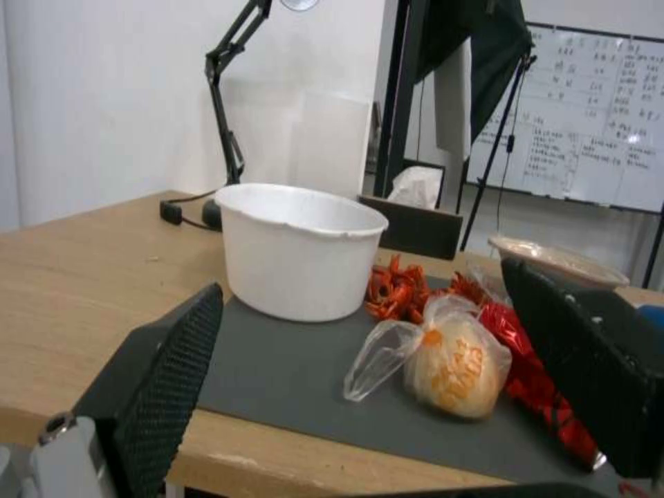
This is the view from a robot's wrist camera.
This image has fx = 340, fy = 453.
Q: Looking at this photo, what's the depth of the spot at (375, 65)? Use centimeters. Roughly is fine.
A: 77 cm, roughly.
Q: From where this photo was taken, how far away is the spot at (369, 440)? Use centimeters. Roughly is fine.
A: Roughly 25 cm from the viewpoint.
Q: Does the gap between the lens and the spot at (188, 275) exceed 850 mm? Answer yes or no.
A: no
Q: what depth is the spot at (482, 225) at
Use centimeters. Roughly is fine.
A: The spot at (482, 225) sits about 284 cm away.
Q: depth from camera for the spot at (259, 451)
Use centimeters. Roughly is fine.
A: Close to 22 cm.
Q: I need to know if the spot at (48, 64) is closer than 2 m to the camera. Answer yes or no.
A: yes
